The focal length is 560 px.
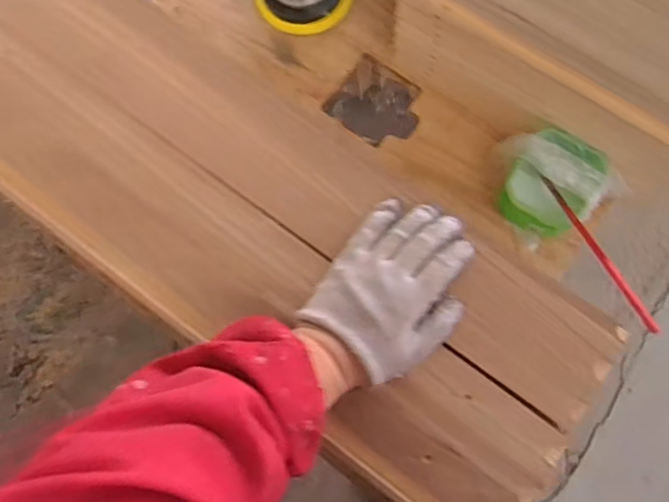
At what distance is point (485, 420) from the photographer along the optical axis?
1.473 feet

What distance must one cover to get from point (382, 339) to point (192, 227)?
0.194 meters

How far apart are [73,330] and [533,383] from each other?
1.324 meters

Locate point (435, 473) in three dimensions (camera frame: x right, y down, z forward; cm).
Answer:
(8.0, 17.2, 44.9)

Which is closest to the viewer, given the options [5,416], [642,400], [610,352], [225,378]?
[225,378]

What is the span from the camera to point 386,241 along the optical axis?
0.450 meters

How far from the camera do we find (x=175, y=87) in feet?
1.728

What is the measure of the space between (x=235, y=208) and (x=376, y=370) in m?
0.186

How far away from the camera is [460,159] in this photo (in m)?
0.630

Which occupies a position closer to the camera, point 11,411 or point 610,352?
point 610,352

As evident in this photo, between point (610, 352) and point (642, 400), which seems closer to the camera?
point (610, 352)

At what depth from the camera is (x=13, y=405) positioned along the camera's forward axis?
1.513 m

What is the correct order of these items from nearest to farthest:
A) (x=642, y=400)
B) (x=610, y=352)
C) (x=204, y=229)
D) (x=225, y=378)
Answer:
(x=225, y=378)
(x=610, y=352)
(x=204, y=229)
(x=642, y=400)

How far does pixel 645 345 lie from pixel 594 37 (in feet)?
3.603

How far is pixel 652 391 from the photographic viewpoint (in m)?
1.333

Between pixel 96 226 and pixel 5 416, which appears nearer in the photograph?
pixel 96 226

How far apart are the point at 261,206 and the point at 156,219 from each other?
0.288 ft

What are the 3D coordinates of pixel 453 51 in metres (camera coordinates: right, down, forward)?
(0.123, -0.205, 0.554)

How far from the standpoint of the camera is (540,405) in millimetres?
450

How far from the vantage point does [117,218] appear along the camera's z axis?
1.643 feet

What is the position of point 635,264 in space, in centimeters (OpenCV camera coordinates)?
(78.6, 3.7, 139.8)

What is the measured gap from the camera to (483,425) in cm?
44.8

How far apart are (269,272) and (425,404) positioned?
167 millimetres
